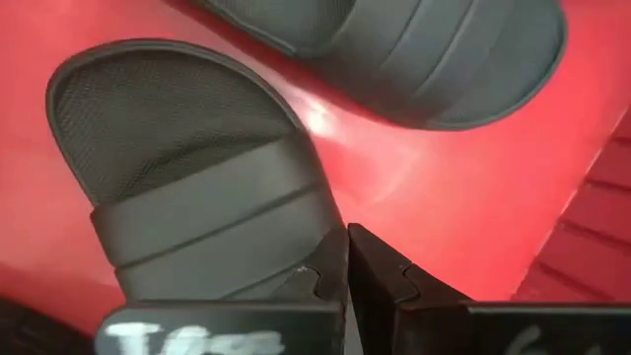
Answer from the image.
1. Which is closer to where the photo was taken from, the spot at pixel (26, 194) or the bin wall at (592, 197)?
spot at pixel (26, 194)
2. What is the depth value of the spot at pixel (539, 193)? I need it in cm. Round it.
21
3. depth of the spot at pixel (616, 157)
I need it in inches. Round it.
8
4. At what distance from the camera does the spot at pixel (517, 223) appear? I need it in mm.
218
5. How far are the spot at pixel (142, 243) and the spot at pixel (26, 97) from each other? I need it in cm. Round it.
9
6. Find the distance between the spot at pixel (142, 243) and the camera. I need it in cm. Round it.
12
